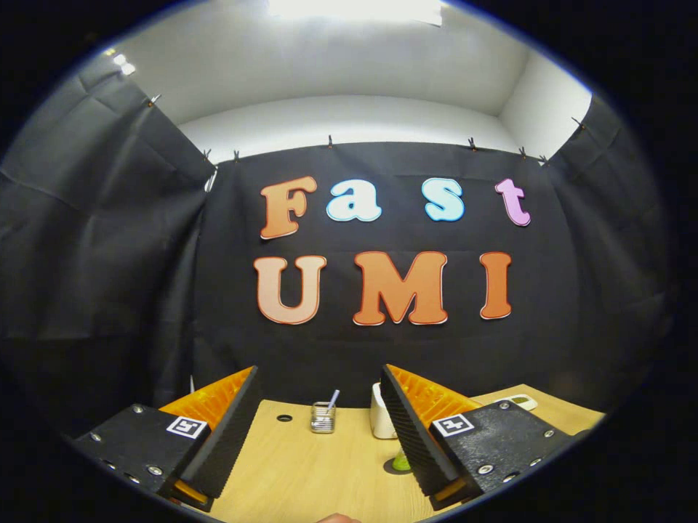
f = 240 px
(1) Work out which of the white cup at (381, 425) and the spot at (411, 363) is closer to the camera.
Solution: white cup at (381, 425)
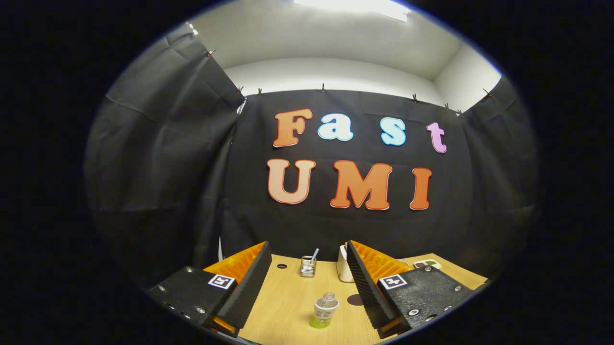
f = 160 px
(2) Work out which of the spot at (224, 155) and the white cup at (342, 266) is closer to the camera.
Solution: white cup at (342, 266)
